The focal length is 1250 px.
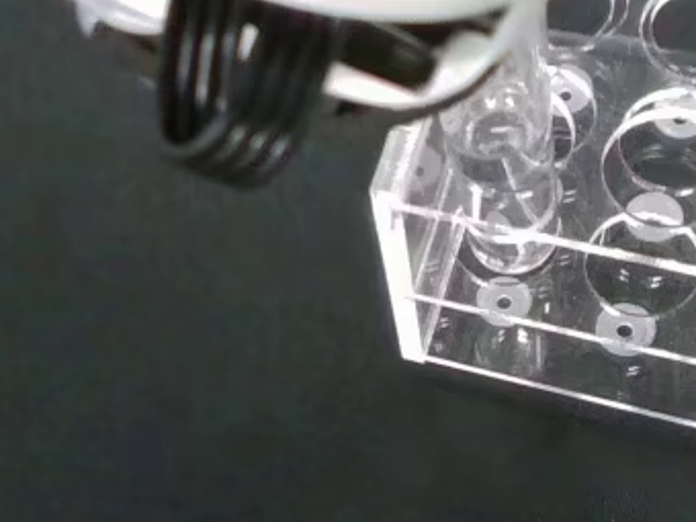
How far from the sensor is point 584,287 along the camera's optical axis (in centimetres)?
26.0

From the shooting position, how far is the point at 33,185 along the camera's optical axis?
288mm

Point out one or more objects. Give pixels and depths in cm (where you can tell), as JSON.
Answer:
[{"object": "rack", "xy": [666, 359], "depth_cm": 25.5}, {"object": "test tube", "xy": [506, 121]}]

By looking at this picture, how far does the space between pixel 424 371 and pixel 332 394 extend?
0.020 meters

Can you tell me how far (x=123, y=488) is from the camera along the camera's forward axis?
0.841ft

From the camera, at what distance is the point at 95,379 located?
26.7 cm

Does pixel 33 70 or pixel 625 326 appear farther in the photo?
pixel 33 70

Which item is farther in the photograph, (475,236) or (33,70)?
(33,70)

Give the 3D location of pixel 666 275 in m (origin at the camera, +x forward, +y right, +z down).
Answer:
(0.260, 0.064, 0.003)

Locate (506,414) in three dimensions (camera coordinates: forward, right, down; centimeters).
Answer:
(25.5, 3.2, 3.1)

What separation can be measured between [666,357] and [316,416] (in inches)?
2.79

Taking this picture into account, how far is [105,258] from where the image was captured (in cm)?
27.8

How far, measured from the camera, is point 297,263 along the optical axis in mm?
273

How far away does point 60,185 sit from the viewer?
287 millimetres

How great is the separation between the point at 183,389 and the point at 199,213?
1.64 inches

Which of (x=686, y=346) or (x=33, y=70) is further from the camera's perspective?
(x=33, y=70)

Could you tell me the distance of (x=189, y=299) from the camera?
272mm

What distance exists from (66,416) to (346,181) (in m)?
0.081
